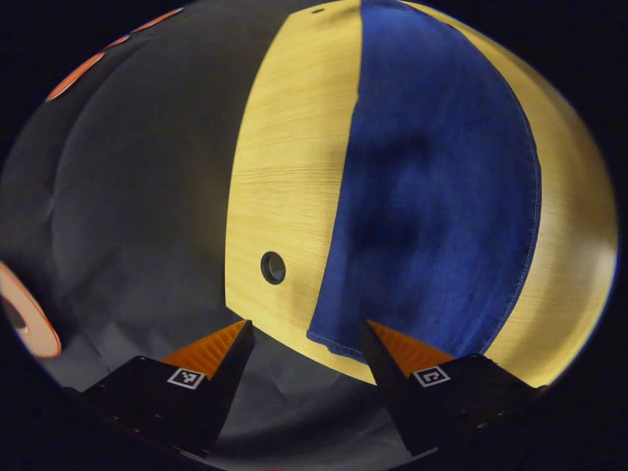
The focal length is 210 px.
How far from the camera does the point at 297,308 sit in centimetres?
28.9

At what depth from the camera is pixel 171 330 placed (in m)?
0.290

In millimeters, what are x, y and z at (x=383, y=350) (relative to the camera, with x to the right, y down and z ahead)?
(41, 74, 99)

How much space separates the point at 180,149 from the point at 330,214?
27.3 cm

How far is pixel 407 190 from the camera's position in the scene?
0.190 metres

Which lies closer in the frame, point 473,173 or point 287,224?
point 473,173

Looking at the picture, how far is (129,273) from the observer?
0.741 ft

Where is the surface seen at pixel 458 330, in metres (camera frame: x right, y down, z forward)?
(0.148, 0.107, 0.153)

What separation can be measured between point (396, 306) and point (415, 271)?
47 mm

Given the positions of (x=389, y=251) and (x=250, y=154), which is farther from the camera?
(x=250, y=154)

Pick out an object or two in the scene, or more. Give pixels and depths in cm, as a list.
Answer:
- hemmed cuff (337, 347): 24.1 cm
- pale wooden table (292, 163): 28.3 cm

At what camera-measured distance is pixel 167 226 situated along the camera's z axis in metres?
0.281

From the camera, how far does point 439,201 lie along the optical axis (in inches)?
6.68

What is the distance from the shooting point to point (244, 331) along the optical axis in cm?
12.7

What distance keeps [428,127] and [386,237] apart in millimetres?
144

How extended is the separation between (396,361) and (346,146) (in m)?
0.248

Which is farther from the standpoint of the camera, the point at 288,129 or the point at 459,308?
the point at 288,129

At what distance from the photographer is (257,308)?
0.342m
